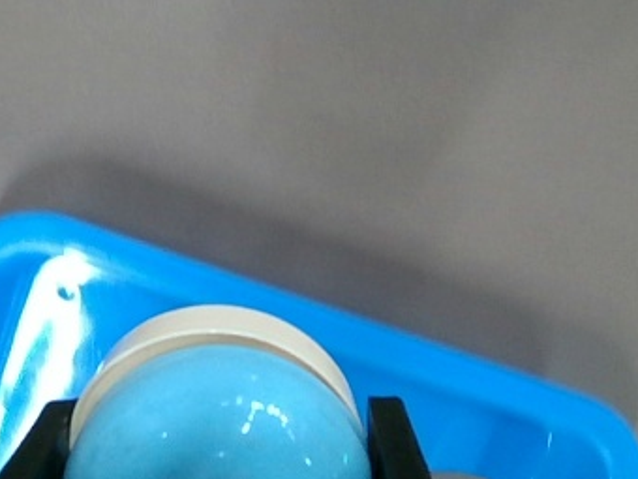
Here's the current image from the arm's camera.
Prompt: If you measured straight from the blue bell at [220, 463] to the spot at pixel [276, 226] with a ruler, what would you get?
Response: ~160 millimeters

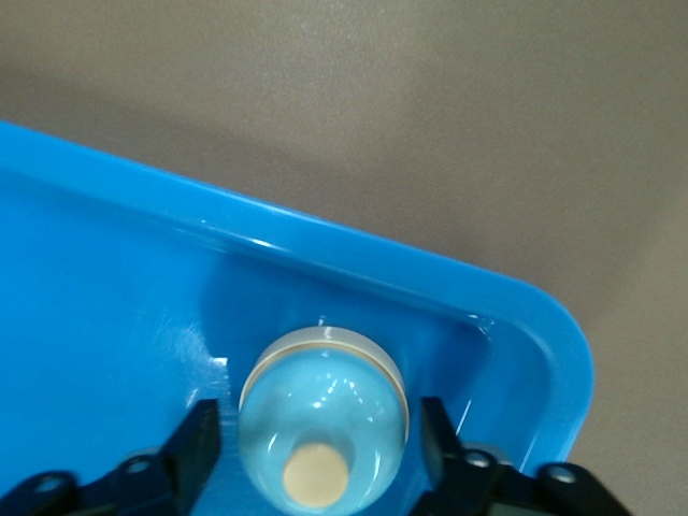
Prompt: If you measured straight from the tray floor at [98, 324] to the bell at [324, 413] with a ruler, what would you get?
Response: ~99 millimeters

